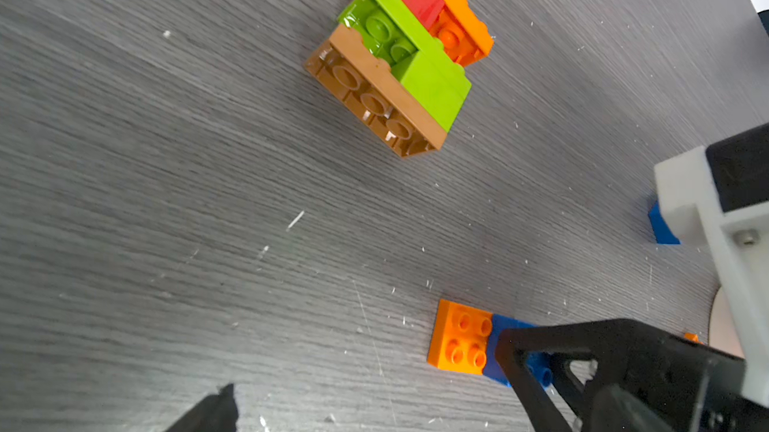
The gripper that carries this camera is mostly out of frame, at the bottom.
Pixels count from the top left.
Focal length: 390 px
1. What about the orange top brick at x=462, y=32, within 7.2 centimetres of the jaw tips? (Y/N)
N
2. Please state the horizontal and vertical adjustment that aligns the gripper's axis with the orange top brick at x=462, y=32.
right 2.8 centimetres, then up 7.1 centimetres
